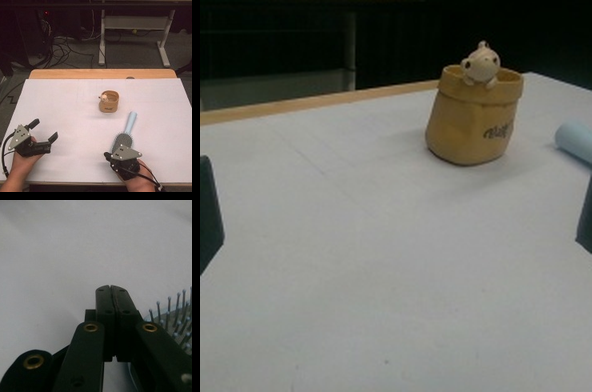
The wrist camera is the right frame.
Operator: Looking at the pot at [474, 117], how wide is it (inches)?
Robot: Maybe 2.9 in.
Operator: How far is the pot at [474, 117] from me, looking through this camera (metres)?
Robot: Close to 0.314 m.
